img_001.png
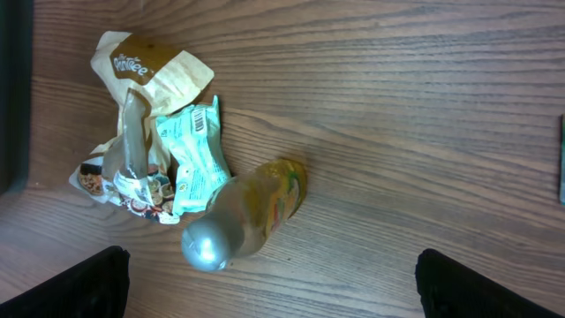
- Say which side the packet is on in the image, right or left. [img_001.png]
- Left
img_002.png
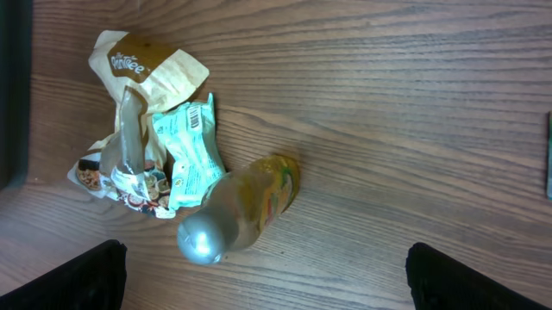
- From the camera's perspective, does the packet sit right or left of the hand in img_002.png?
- Left
